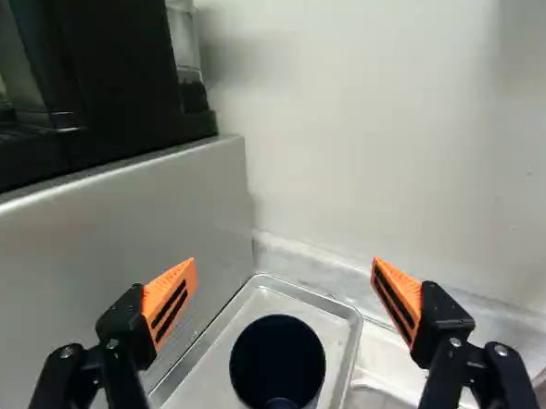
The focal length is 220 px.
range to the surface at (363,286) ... 41.0 cm
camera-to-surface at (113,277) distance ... 21.5 cm
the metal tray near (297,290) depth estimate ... 45.9 cm
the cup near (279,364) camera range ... 25.4 cm
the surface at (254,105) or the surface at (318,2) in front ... the surface at (318,2)
